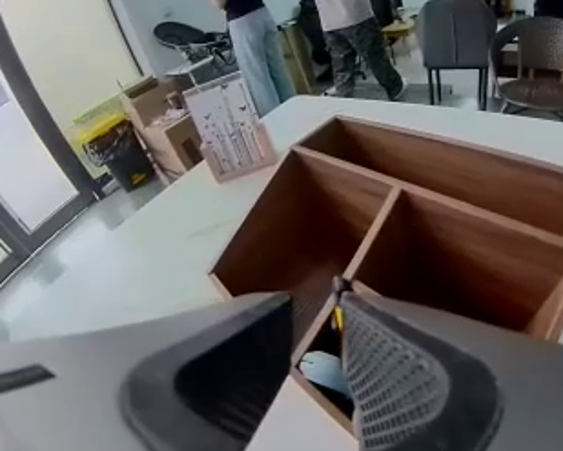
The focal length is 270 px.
**Question:** Which is the more faraway one, the card stand at (226, 126) or the box at (470, 159)?
(A) the card stand
(B) the box
**Answer:** (A) the card stand

**Question:** Camera-to-spot at pixel (82, 66) range?
(A) 3115 mm
(B) 1269 mm
(C) 1988 mm
**Answer:** (C) 1988 mm

**Question:** is the spot at pixel (279, 19) nearer to camera compared to the spot at pixel (450, 180)
(A) No
(B) Yes
**Answer:** (A) No

**Question:** the depth at the spot at pixel (157, 317)?
(A) 100 mm
(B) 171 mm
(C) 293 mm
**Answer:** (C) 293 mm

**Question:** How far away from the viewer does the spot at pixel (254, 191) sit?
(A) 791 mm
(B) 386 mm
(C) 188 mm
**Answer:** (B) 386 mm

**Question:** How far away does the spot at pixel (126, 71) sit from the point where this was shot?
(A) 1328 mm
(B) 2238 mm
(C) 467 mm
(D) 788 mm
**Answer:** (B) 2238 mm

